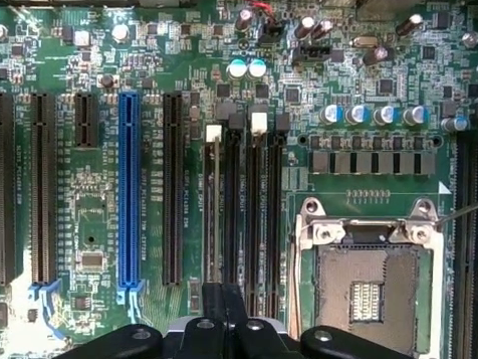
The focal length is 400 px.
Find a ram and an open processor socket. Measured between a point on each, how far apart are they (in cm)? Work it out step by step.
Ram: pixel (212, 205), depth ≈ 19.0 cm
Open processor socket: pixel (369, 282), depth ≈ 19.2 cm
Difference in the image plane ≈ 8.5 cm
Depth difference = 19.2 - 19.0 = 0.2 cm
Straight-line distance = √(difference in the image plane² + depth difference²) = √(8.5² + 0.2²) = 8.5 cm
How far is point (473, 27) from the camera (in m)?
0.191
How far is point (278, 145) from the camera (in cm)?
18.3
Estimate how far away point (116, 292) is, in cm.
18.0
